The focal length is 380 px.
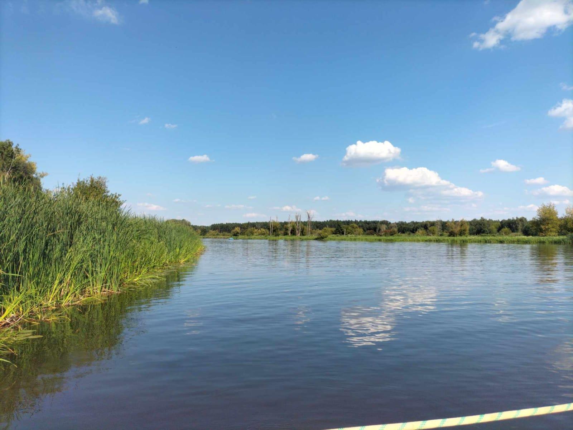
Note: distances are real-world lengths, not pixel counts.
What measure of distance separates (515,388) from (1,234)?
1092 cm

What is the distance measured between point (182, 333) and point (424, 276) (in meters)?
16.0

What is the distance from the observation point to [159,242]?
953 inches

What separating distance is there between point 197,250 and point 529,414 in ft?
143

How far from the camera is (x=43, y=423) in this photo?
493 centimetres

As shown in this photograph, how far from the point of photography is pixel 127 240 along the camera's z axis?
54.5 ft

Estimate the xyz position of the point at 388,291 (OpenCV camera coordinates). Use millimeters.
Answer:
(4295, 3234, 16016)

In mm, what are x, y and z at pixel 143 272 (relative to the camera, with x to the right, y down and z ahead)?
(-7352, 2946, 19406)

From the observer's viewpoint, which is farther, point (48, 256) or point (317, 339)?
point (48, 256)

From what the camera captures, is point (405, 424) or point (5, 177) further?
point (5, 177)

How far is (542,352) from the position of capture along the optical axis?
311 inches

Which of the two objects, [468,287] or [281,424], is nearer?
[281,424]

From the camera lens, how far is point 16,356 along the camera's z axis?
7551 mm

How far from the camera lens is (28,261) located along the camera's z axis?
32.4 feet

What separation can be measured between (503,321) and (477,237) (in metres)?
77.0

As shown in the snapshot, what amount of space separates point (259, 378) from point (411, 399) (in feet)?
8.05

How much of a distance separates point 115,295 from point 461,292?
14.0 m

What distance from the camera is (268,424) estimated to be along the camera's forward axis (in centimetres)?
487

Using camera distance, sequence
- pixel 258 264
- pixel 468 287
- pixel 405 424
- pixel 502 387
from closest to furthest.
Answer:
pixel 405 424 → pixel 502 387 → pixel 468 287 → pixel 258 264

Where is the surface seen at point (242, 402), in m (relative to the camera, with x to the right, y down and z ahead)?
(-0.64, 2.73, 5.52)

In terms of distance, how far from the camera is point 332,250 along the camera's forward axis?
1937 inches

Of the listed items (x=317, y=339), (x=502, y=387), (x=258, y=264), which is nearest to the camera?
(x=502, y=387)

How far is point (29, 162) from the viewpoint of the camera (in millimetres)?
61000
